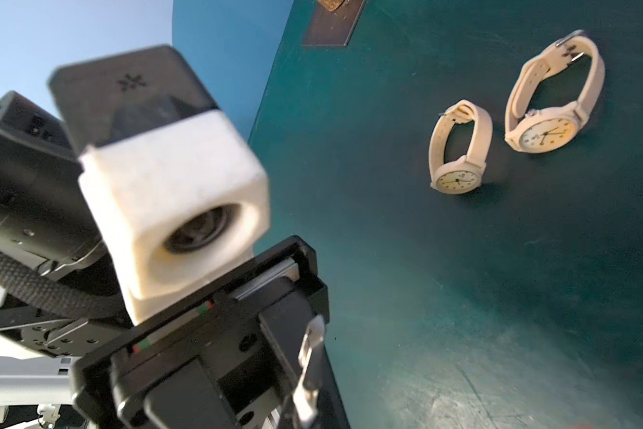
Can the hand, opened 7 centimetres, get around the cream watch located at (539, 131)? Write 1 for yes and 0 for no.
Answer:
1
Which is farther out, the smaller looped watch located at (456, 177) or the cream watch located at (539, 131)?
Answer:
the smaller looped watch
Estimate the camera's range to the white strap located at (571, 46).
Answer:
about 20.9 centimetres
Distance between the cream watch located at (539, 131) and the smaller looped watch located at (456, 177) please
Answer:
about 5.4 centimetres
